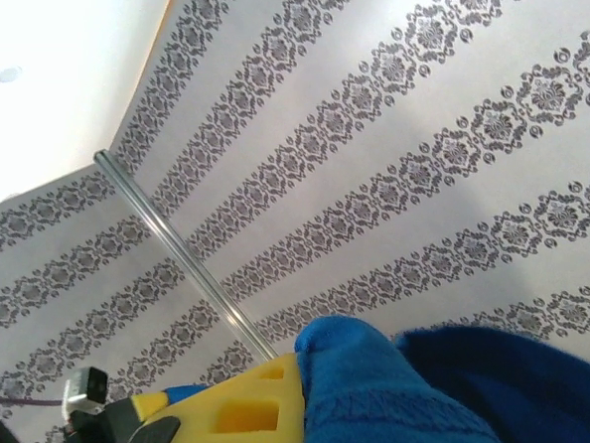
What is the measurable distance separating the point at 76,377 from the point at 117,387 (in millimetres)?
371

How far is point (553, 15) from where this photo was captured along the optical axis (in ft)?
1.243

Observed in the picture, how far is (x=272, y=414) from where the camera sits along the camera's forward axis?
0.229 ft

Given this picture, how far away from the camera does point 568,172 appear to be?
1.433 ft

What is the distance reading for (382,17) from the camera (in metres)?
0.471

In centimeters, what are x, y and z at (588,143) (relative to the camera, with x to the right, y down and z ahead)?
(31.6, -8.4, 41.3)

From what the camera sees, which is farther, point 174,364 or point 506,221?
point 174,364

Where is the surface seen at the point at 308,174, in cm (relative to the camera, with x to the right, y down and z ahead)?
(2.3, -7.9, 65.8)

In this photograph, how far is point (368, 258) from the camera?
675 mm

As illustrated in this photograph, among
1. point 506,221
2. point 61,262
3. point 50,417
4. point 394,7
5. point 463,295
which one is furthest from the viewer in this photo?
point 61,262

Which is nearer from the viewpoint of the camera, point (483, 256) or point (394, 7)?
point (394, 7)

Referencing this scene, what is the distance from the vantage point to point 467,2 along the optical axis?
41.5 centimetres

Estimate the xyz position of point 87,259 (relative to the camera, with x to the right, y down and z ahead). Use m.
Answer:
(-0.458, 0.085, 0.864)

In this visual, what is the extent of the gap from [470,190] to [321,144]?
23.0 cm

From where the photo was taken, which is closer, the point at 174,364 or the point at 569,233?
the point at 569,233

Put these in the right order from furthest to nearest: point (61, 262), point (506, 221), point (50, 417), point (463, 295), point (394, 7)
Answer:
1. point (61, 262)
2. point (50, 417)
3. point (463, 295)
4. point (506, 221)
5. point (394, 7)

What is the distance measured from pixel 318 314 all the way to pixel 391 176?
381 millimetres

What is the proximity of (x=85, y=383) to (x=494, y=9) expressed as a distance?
2.055 ft

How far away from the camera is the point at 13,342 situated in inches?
28.94

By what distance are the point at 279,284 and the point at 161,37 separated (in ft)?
1.743

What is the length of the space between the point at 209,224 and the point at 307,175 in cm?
32.7

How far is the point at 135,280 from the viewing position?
90.4cm

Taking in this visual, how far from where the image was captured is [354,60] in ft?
1.699
